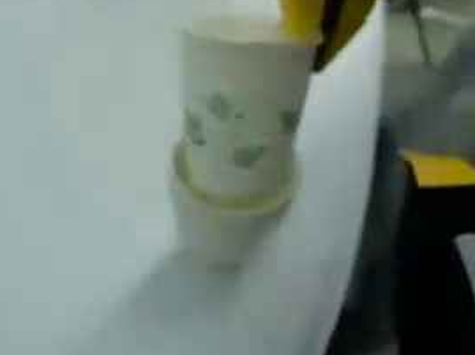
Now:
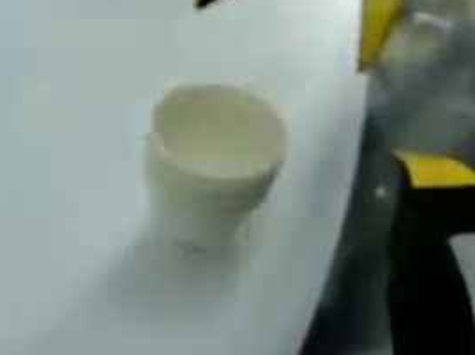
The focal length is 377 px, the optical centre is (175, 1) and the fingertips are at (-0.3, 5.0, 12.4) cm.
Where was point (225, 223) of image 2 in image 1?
[242, 230]
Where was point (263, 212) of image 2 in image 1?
[280, 216]
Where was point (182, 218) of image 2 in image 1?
[201, 230]
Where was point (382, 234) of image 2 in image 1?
[390, 236]
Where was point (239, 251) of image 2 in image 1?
[259, 258]
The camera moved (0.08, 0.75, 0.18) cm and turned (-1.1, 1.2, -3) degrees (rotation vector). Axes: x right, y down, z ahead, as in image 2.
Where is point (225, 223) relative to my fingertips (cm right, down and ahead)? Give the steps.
Same point in image 1: (242, 230)
Lens distortion: too large to triangulate
Depth by eye ≈ 18.0 cm
Right of the camera ≈ 2.7 cm
Down from the camera ≈ 12.2 cm
Offset = (right, down, depth) - fingertips = (2.7, 12.2, 18.0) - (-0.3, 5.0, 12.4) = (3.0, 7.2, 5.6) cm
If I closed now, would that point be between the fingertips? no
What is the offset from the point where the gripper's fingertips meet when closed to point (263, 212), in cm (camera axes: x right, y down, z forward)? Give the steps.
Same point in image 1: (280, 216)
Lens distortion: too large to triangulate
Depth by eye ≈ 25.5 cm
Right of the camera ≈ 6.9 cm
Down from the camera ≈ 16.4 cm
Offset = (right, down, depth) - fingertips = (6.9, 16.4, 25.5) - (-0.3, 5.0, 12.4) = (7.2, 11.4, 13.1) cm
If I closed now, would that point be between the fingertips? no
